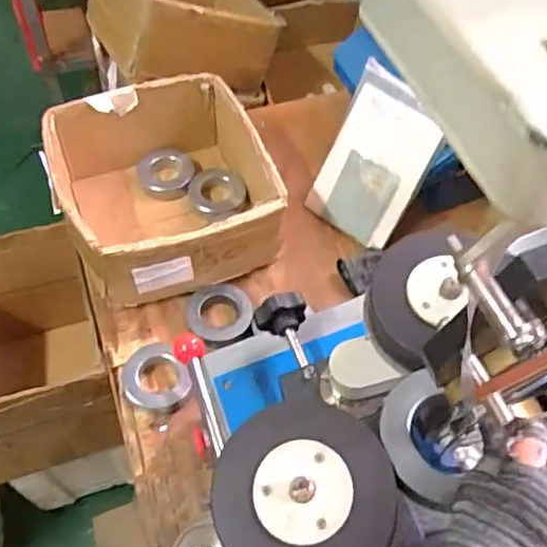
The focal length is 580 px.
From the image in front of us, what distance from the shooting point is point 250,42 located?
119.2 centimetres

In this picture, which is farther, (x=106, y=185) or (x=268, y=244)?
(x=106, y=185)

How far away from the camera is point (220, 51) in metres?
1.18

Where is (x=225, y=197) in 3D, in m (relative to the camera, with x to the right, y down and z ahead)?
(-0.090, -0.141, 1.090)

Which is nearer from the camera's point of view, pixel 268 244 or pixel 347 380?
pixel 347 380

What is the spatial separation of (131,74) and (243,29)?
0.25m

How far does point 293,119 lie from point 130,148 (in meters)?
0.38

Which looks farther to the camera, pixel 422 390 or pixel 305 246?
pixel 305 246

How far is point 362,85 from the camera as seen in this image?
1.02 metres

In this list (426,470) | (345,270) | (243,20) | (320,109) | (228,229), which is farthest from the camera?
(320,109)

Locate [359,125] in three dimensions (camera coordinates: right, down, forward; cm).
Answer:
(15.3, -26.4, 103.7)

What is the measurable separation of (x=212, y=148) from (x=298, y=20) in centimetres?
57.8

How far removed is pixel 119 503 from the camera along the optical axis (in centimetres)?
135.9

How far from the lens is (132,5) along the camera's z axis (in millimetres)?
1155

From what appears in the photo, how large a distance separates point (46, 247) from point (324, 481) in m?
0.79

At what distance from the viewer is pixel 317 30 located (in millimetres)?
1558

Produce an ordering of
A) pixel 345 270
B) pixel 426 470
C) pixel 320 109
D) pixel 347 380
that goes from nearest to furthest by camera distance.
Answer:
pixel 426 470
pixel 347 380
pixel 345 270
pixel 320 109

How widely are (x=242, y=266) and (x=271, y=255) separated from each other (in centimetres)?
5.5

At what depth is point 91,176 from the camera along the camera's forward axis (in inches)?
43.48

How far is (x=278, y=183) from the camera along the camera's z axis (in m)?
0.92

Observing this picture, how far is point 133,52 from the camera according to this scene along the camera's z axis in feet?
3.85

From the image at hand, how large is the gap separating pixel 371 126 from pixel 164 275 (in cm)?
44.6

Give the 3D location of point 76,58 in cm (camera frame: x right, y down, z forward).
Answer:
(-63.1, -68.8, 187.2)
